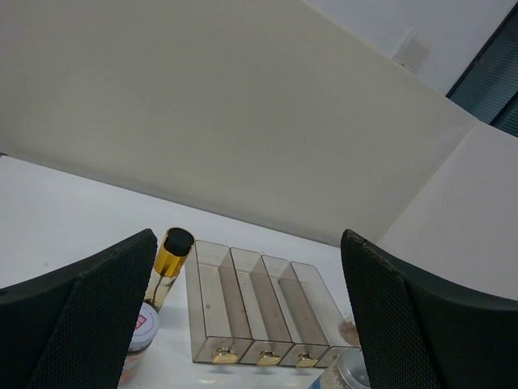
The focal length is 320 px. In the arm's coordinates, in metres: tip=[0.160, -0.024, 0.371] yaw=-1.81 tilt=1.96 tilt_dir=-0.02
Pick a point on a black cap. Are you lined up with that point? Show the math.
Black cap: pixel (179, 242)
Spot straight below the gripper: below the image
Offset right in the image ≈ -0.017 m
Offset up in the image ≈ 0.236 m
Image right, in the arm's axes = (cos(yaw), sin(yaw)) = (cos(-1.81), sin(-1.81)) = (-0.237, -0.972)
Image up, in the arm's axes = (-sin(yaw), cos(yaw)) = (0.972, -0.237)
Move = offset right × image right + offset up × image up = -0.017 × (-0.237, -0.972) + 0.236 × (0.972, -0.237) = (0.233, -0.039) m
Goal = tip + move = (0.160, -0.024) + (0.233, -0.039) = (0.393, -0.063) m
Length of the move = √(0.233² + (-0.039)²) = 0.236 m
Lined up (within 0.02 m)? 0.236 ≥ 0.02, so no
